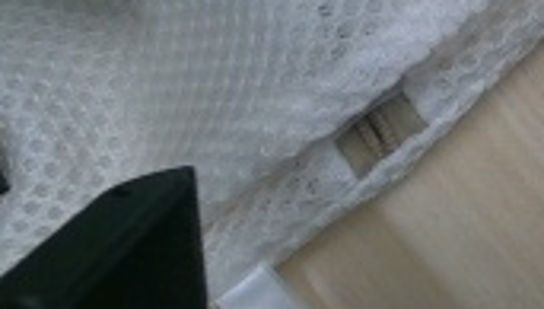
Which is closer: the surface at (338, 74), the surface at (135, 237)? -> the surface at (135, 237)
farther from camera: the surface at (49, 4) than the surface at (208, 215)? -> yes
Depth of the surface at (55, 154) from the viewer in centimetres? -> roughly 13.9 centimetres
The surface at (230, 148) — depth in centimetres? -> roughly 12.8 centimetres
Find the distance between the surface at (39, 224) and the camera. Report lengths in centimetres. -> roughly 13.2 centimetres
